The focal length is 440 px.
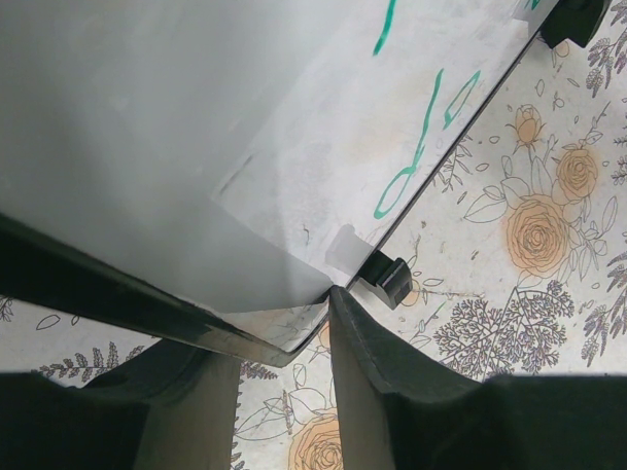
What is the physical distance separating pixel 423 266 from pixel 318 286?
0.09 m

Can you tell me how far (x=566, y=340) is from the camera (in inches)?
9.15

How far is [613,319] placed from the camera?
24.2 cm

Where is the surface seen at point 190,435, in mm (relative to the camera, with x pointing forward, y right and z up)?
(69, -20, -32)

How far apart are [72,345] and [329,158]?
0.439ft

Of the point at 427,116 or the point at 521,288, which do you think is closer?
the point at 427,116

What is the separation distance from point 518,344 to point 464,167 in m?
0.09

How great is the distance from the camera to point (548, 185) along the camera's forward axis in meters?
0.23

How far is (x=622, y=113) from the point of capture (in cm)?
24.5

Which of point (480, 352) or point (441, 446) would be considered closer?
point (441, 446)

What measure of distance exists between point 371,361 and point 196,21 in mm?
66

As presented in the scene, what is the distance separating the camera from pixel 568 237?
0.23 m

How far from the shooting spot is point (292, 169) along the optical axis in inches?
2.80

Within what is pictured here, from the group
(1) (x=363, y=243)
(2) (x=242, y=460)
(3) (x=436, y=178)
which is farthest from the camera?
(3) (x=436, y=178)

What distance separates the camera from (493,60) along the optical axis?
0.15m

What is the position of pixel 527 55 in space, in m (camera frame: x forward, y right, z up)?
(0.225, 0.107, 0.090)

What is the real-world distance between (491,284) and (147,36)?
211mm

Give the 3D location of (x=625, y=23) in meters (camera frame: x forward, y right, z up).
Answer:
(0.245, 0.169, 0.115)

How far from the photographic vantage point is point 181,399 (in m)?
0.06

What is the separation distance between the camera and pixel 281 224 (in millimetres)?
81

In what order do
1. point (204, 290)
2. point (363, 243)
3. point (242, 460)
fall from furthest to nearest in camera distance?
point (242, 460) → point (363, 243) → point (204, 290)

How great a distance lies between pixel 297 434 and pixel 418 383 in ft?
0.44

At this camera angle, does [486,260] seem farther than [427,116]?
Yes
